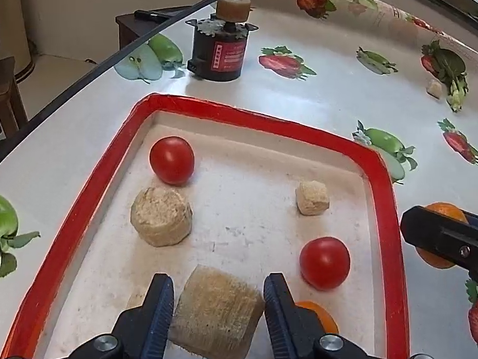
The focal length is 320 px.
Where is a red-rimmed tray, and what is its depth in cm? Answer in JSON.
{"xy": [334, 141], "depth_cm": 24.9}
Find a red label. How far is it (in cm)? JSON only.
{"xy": [220, 53], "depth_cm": 30.2}
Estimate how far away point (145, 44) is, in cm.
31.2
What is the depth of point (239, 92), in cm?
32.2
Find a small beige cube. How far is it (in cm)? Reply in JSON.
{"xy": [312, 198], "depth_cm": 21.0}
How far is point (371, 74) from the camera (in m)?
0.411
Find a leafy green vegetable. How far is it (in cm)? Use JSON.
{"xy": [450, 74], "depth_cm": 44.2}
